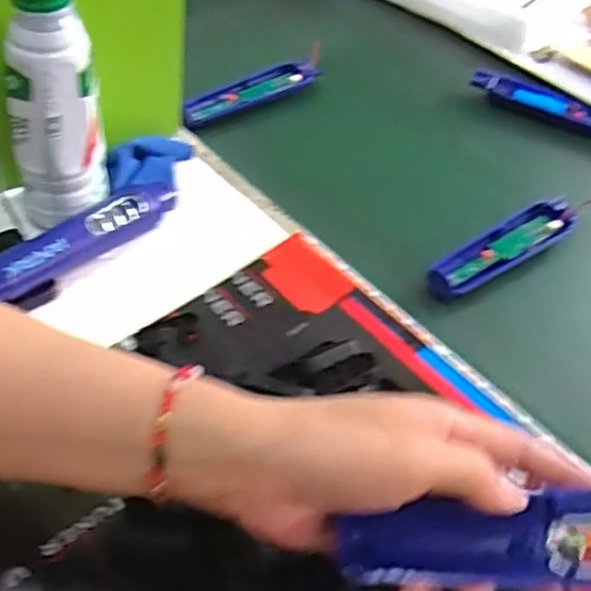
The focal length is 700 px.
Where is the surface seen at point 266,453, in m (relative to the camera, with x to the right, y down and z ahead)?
(-0.012, 0.061, 0.284)

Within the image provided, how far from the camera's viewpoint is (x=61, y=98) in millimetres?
450

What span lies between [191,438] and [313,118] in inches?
19.75

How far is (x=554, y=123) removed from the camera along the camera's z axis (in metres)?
0.748

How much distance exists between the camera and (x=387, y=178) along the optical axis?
75.2cm

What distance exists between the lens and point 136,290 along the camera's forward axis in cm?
55.4

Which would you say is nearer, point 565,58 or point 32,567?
point 32,567

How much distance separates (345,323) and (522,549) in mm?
222

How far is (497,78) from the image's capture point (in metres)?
0.776

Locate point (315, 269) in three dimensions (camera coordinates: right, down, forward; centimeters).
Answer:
(1.4, -2.1, 53.6)

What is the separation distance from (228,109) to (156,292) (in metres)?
0.230

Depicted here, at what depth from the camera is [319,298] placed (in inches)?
20.57

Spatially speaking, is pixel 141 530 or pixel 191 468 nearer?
pixel 191 468

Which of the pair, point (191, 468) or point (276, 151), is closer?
point (191, 468)

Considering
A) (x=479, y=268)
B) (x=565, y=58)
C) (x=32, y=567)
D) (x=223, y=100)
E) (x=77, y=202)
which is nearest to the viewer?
(x=32, y=567)

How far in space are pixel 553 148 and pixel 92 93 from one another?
0.503m

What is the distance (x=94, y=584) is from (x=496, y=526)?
8.04 inches

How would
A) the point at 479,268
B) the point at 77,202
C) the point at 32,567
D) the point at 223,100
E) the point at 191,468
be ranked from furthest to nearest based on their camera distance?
the point at 223,100, the point at 479,268, the point at 77,202, the point at 32,567, the point at 191,468

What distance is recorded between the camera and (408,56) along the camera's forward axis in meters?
0.800

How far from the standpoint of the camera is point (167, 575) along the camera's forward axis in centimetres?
37.1

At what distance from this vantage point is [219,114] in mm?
689

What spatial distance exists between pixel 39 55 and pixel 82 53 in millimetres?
33

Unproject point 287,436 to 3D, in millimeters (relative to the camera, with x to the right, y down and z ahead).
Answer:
(-4, 54, 283)
